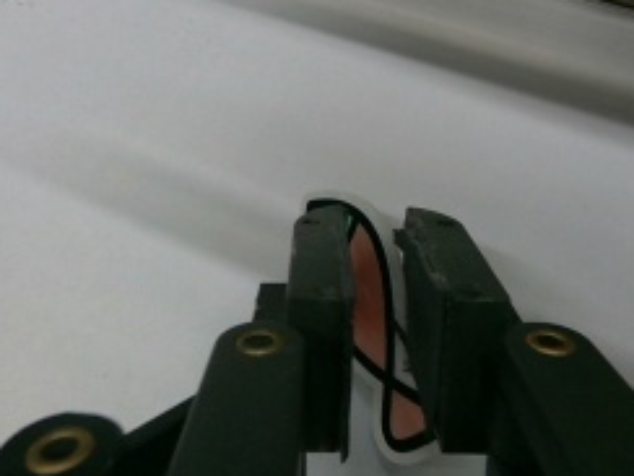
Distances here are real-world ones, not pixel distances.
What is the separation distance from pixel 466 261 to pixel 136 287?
2.95 inches

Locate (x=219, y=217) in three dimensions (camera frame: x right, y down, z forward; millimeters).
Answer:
(-22, -5, 131)

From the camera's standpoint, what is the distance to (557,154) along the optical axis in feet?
0.425

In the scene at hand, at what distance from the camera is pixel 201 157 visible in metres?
0.139

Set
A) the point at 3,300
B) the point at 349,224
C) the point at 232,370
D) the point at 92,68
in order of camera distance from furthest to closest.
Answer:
the point at 92,68, the point at 3,300, the point at 349,224, the point at 232,370

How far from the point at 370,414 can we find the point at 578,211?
2.66 inches

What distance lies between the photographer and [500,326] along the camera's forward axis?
0.245 feet

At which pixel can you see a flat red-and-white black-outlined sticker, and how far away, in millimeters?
(372, 300), 97 millimeters

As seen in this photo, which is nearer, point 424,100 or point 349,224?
point 349,224

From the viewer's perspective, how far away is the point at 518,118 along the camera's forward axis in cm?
13.5

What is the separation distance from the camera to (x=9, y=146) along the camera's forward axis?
147mm

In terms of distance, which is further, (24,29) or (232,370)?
(24,29)

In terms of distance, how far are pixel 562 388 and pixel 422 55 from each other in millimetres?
107

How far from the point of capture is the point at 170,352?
0.118 meters

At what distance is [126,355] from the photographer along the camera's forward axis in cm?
11.9

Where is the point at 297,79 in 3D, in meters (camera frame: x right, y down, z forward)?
(-0.005, -0.042, 0.147)

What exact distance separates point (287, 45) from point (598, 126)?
0.270 feet

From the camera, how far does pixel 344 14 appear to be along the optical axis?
0.156m
